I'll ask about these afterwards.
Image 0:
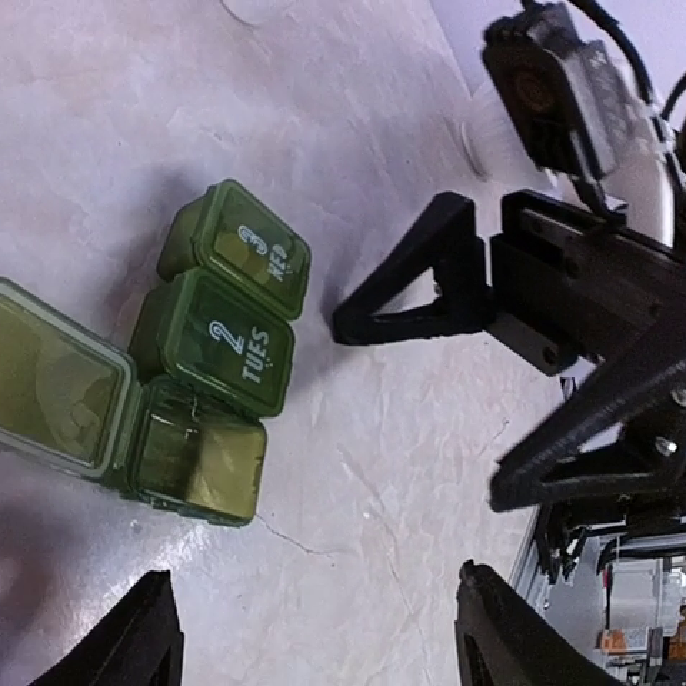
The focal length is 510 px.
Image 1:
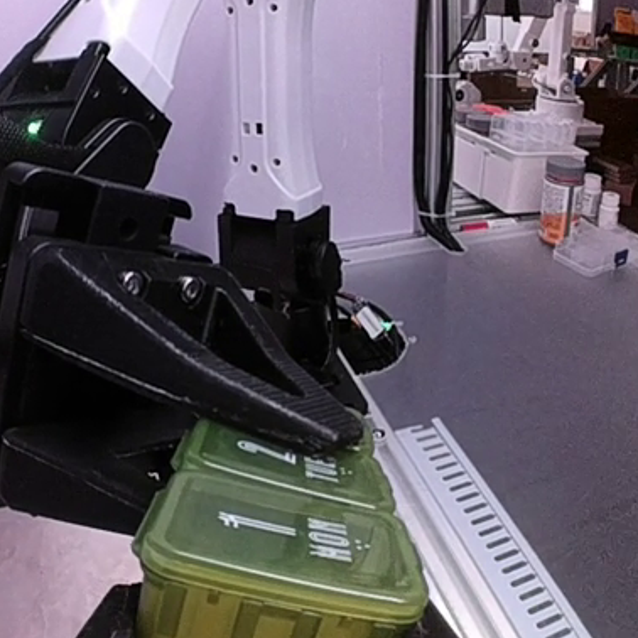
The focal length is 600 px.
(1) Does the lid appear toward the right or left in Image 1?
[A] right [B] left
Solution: B
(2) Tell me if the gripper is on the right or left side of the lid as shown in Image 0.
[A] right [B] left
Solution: A
